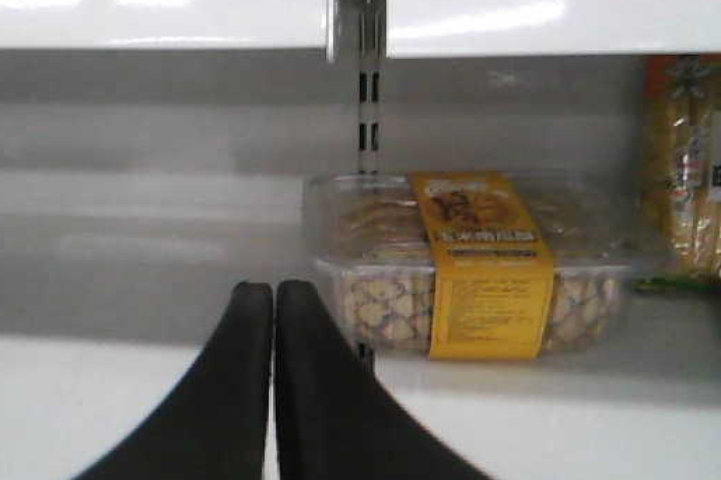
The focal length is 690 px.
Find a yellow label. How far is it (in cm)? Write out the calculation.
Location: (476, 265)
Edge pixels: (436, 270), (551, 258)
Size in pixels = sqrt((551 - 436)^2 + (270 - 258)^2) = 116 px
True size: about 7.2 cm
Depth = focal length * true size / size in pixels = 690 * 7.2 / 116 = 42.8 cm
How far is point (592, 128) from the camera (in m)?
0.607
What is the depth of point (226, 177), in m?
0.683
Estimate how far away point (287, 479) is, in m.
0.092
